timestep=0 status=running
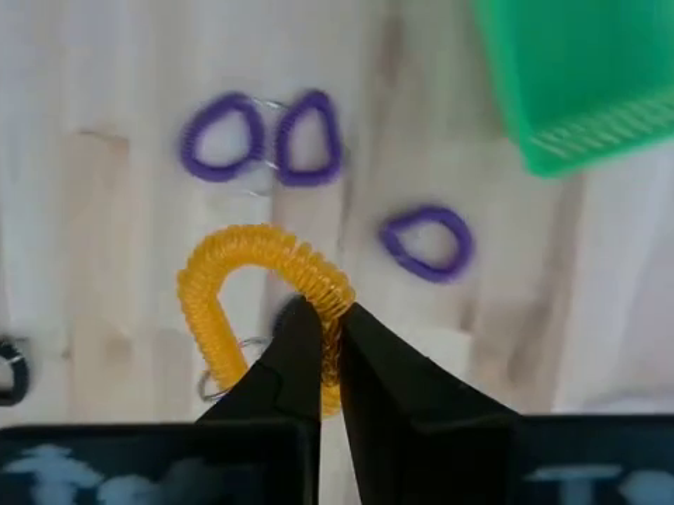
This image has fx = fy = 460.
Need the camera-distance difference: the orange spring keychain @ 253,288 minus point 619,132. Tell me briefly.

Around 6.5 cm, I think.

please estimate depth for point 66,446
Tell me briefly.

Roughly 3.4 cm from the viewpoint.

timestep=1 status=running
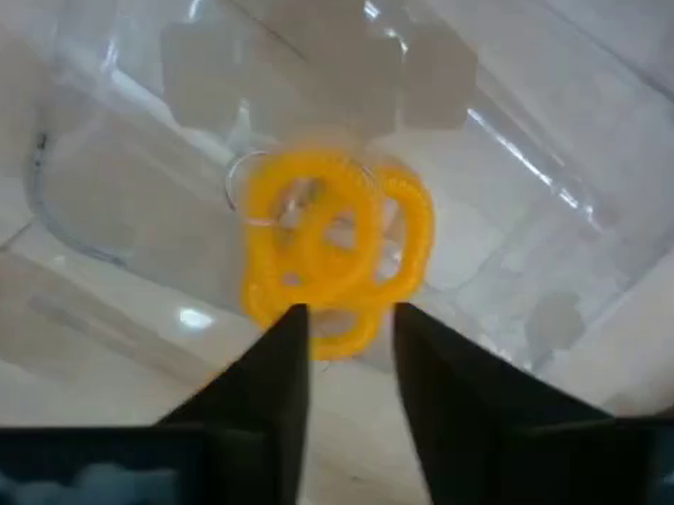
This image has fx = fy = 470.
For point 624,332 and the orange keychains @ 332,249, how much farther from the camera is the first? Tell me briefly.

Point 624,332 is farther by 4.5 cm.

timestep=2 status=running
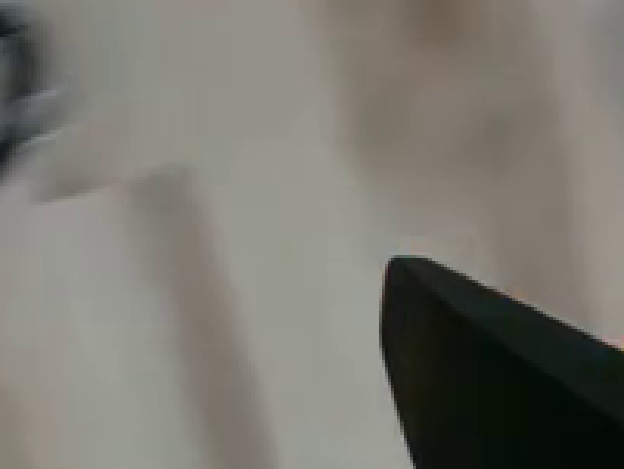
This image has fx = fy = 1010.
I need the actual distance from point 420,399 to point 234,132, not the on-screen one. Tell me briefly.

Straight line: 19.5 cm.

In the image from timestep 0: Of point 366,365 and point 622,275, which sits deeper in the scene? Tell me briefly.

Point 622,275 is more distant.

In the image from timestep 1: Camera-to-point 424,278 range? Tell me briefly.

19.3 cm from the camera.

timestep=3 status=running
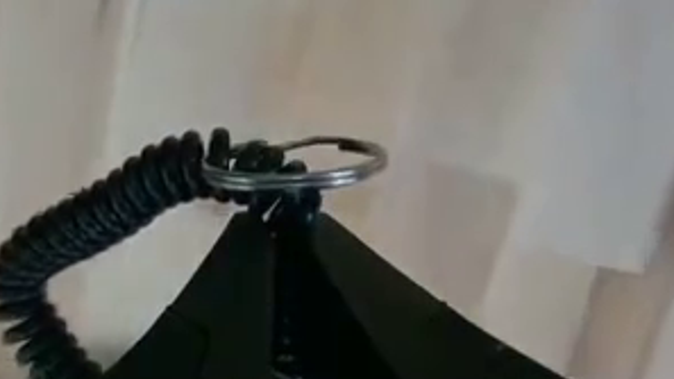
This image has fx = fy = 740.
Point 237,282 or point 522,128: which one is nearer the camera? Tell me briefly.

The nearer one is point 237,282.

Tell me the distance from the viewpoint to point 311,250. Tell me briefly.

Depth: 9.3 cm.

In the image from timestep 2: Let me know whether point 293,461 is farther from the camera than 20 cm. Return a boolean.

True

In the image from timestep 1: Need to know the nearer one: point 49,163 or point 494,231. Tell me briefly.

I'd say point 49,163.

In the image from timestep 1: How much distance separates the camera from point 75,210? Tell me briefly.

Its depth is about 16.7 cm.

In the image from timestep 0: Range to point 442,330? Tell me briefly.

Its depth is about 29.3 cm.

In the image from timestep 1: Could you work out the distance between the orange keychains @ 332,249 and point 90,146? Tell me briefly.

Best guess: 9.2 cm.

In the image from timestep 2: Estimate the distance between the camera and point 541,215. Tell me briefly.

Estimated at 31.3 cm.

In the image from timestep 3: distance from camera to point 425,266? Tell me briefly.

25.2 cm or so.

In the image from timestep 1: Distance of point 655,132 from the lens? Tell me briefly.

Looks like 16.9 cm.

